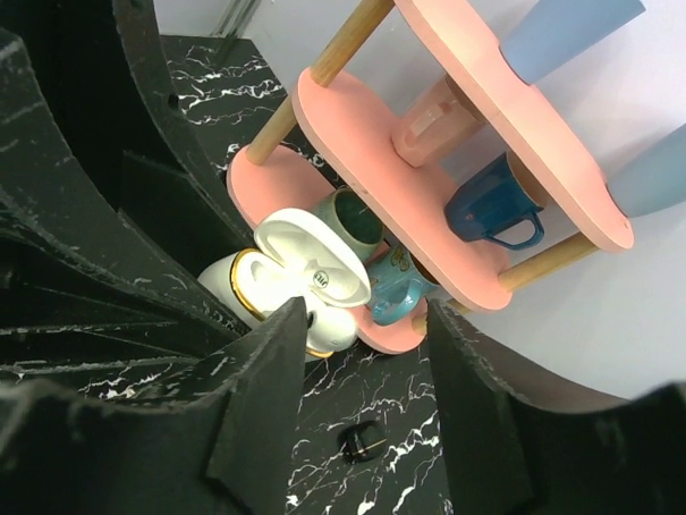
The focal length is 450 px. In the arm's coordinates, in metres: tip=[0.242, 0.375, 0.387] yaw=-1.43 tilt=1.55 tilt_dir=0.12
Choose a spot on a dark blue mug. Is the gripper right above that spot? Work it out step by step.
Dark blue mug: at (502, 196)
Where the gripper would land: (335, 324)
Error right in the picture ≈ 0.271 m
Error up in the picture ≈ 0.289 m
Picture right, in the arm's axes = (cos(yaw), sin(yaw)) = (cos(-1.43), sin(-1.43)) = (0.140, -0.990)
Picture up, in the arm's axes = (-sin(yaw), cos(yaw)) = (0.990, 0.140)
Move = error right × picture right + error up × picture up = 0.271 × (0.140, -0.990) + 0.289 × (0.990, 0.140) = (0.324, -0.228) m
Goal = tip + move = (0.242, 0.375) + (0.324, -0.228) = (0.566, 0.147) m
Length of the move = √(0.324² + (-0.228)²) = 0.396 m
Lined up (within 0.02 m)? 0.396 ≥ 0.02, so no
